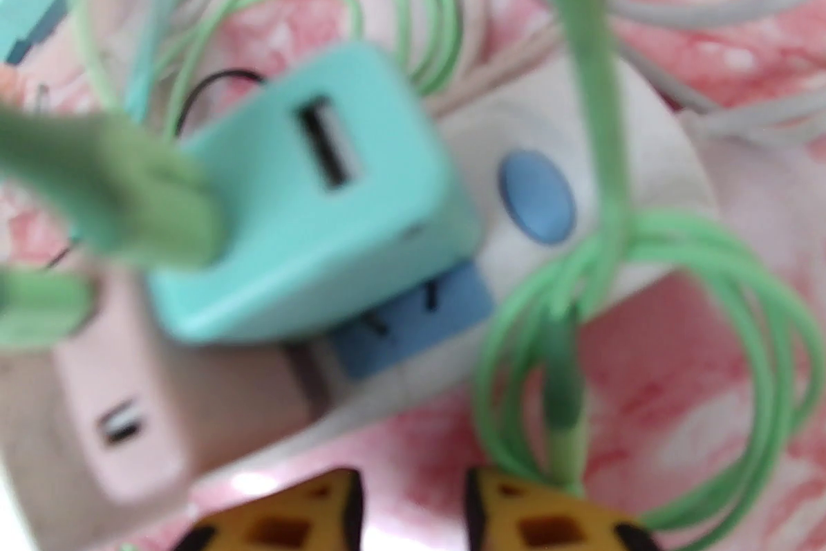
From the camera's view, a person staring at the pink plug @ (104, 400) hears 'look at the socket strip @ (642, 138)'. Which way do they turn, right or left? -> right
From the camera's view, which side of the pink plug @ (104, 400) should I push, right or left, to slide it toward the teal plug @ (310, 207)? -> left
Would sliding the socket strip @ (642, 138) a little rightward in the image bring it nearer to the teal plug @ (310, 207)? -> no
